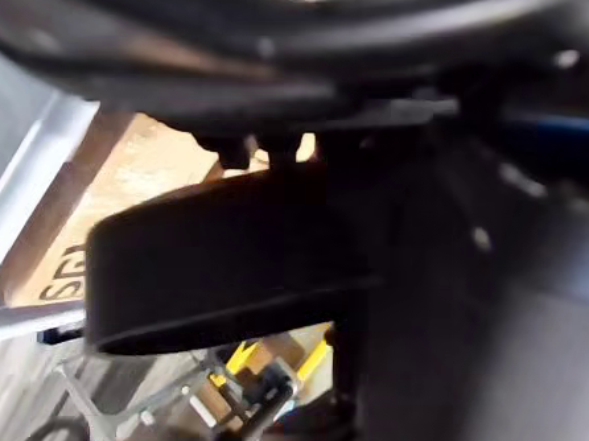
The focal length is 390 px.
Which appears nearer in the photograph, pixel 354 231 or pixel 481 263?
pixel 481 263

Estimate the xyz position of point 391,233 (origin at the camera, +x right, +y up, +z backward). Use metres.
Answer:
(0.016, -0.002, -0.064)

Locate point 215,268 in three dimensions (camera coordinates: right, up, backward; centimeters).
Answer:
(-2.1, -1.3, -10.4)

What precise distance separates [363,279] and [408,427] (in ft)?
0.118

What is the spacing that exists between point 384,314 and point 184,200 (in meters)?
0.069

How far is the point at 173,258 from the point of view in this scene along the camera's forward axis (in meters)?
0.108

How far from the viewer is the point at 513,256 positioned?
0.044 metres

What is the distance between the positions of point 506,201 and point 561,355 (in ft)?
0.059

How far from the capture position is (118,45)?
4.8cm

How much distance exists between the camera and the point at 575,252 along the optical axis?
4.1 cm

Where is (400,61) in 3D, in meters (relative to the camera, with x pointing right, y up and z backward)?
(0.013, 0.020, -0.048)

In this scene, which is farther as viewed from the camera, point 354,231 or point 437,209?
point 354,231

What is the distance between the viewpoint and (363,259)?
93mm

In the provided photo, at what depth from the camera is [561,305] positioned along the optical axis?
42 millimetres

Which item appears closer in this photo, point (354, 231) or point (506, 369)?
point (506, 369)

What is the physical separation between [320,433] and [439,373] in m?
0.107

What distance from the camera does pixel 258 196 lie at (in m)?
0.104

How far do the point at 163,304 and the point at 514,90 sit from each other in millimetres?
94

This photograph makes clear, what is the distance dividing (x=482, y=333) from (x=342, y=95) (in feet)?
0.117

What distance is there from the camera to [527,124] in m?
0.046

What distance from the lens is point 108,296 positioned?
113mm
